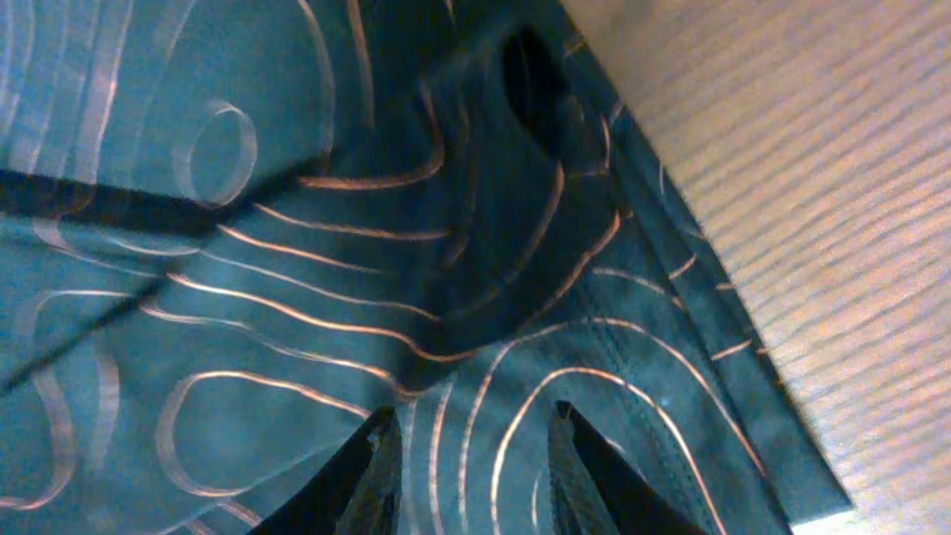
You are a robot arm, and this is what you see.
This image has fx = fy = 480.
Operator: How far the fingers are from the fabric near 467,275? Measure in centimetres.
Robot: 3.6 centimetres
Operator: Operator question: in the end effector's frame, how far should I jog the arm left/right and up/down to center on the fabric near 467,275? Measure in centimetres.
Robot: 0.1 centimetres to the left, then 2.3 centimetres up
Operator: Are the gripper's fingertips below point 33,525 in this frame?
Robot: no
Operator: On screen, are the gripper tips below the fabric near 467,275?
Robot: yes
